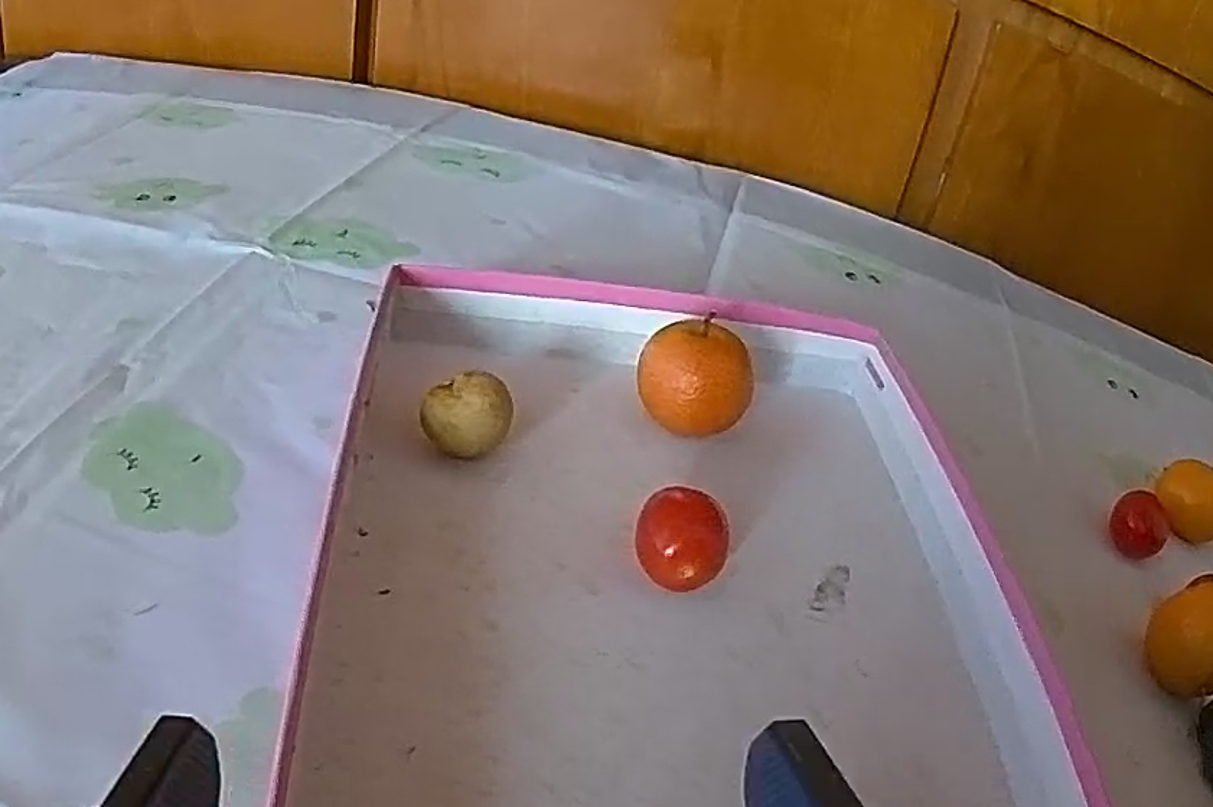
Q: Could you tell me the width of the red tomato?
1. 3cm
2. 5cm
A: 1
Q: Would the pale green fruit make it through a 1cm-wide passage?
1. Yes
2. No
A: 2
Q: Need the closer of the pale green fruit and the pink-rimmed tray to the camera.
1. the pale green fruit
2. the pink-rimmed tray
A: 2
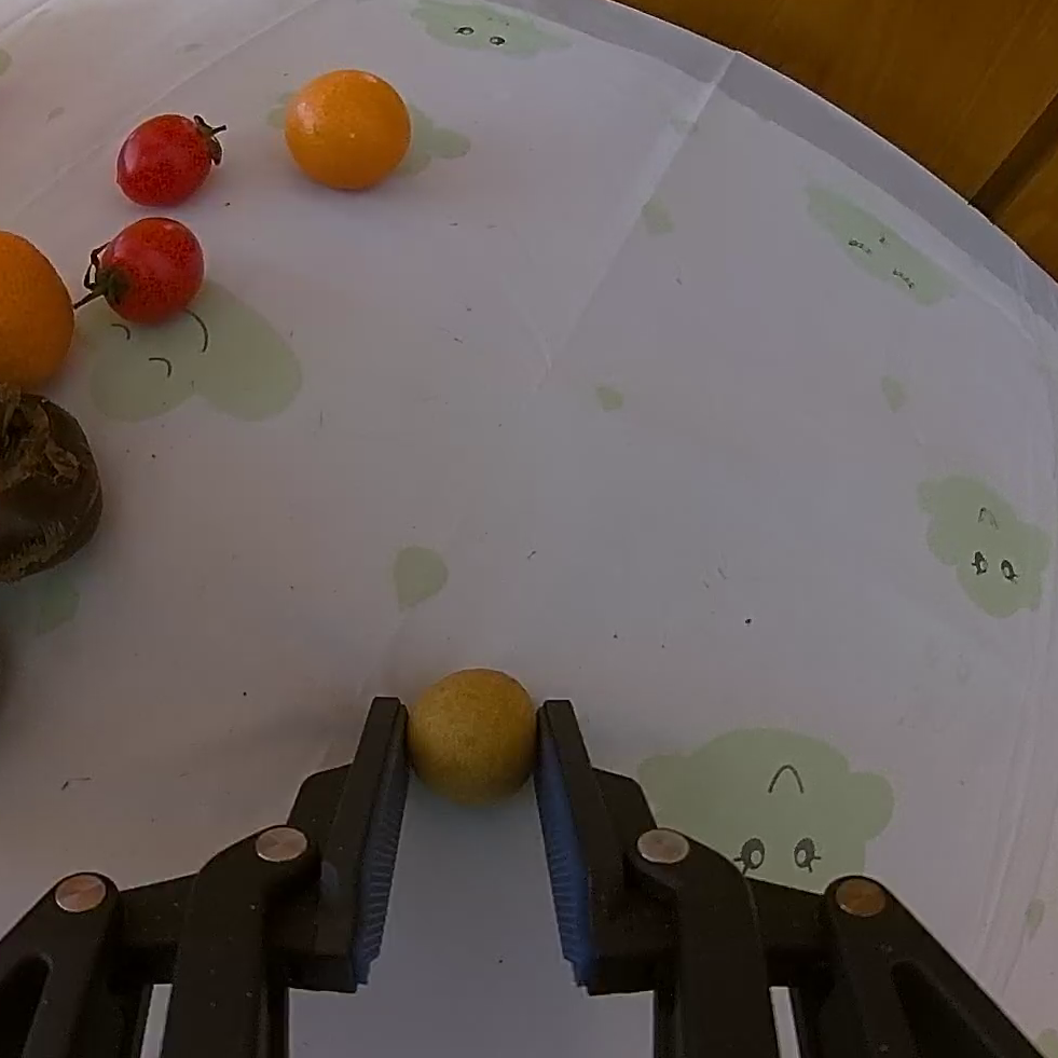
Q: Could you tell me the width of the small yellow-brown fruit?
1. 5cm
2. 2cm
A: 2
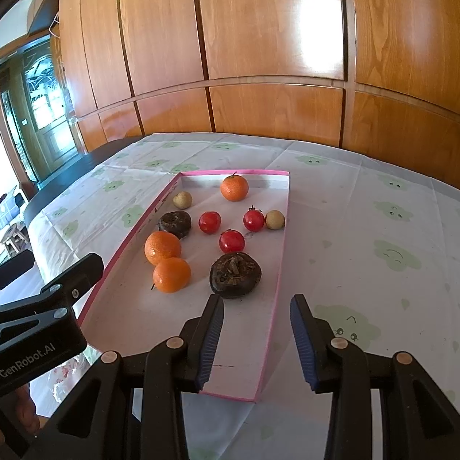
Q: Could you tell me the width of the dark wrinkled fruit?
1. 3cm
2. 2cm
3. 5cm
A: 3
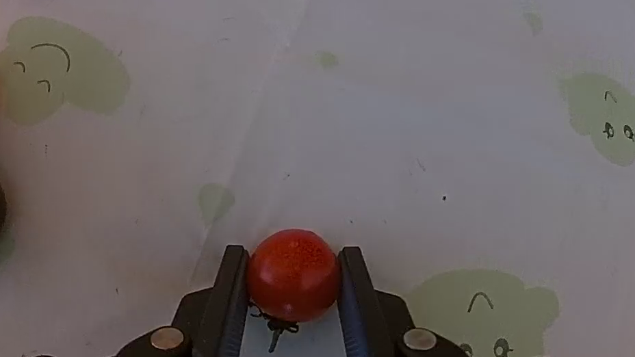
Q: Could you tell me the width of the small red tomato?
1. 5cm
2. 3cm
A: 2
